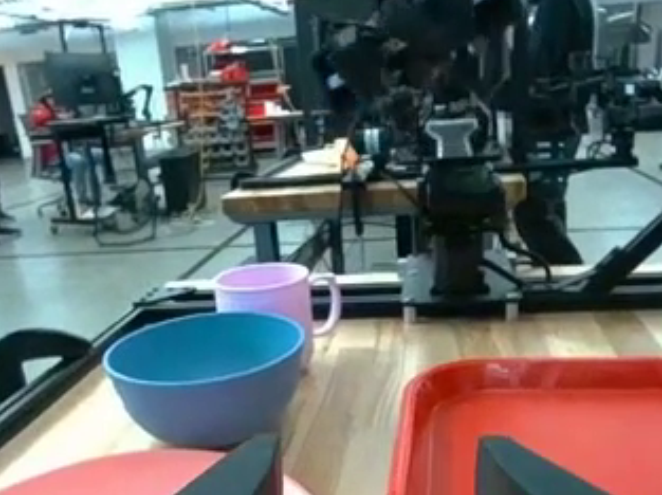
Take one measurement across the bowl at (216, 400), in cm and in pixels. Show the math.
Real size ≈ 13.4 cm
Edge pixels: (114, 386), (302, 375)
Apparent size = √((302 − 114)² + (386 − 375)²) = 188 px
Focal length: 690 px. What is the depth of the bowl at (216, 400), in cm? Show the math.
Depth = focal length × real size ÷ apparent size = 690 × 13.4 ÷ 188 = 49.2 cm
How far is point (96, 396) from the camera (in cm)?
62.2
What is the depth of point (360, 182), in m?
1.725
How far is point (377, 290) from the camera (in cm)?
81.3
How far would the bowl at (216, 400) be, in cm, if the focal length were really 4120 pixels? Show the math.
Depth = focal length × real size ÷ apparent size = 4120 × 13.4 ÷ 188 = 293.7 cm
